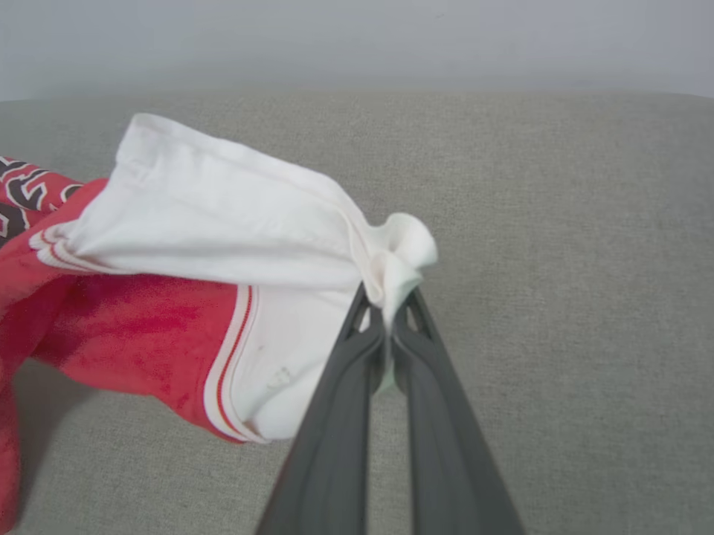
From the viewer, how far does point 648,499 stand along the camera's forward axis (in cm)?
17.7

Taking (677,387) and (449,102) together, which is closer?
(677,387)

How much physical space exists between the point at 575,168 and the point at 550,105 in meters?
0.083

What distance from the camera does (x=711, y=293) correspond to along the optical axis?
0.214 metres

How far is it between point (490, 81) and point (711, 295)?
15.39 inches

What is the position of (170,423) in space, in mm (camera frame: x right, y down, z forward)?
(-119, 100, 238)

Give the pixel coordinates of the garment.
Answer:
(205,214)

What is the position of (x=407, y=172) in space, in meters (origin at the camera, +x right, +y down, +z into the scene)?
(0.042, -0.078, 0.293)

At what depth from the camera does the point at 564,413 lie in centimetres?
20.1

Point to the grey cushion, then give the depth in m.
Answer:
[614,258], 0.234 m

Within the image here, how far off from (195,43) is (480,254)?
1.749 ft

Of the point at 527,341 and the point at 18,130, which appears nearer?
the point at 527,341

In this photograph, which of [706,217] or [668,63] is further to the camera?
[668,63]

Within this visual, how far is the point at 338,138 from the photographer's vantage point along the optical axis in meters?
0.325

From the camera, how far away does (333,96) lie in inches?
14.44

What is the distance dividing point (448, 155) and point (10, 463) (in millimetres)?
377

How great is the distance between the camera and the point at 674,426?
18.8 cm

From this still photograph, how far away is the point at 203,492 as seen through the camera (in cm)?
21.9

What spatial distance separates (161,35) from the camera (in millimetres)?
531
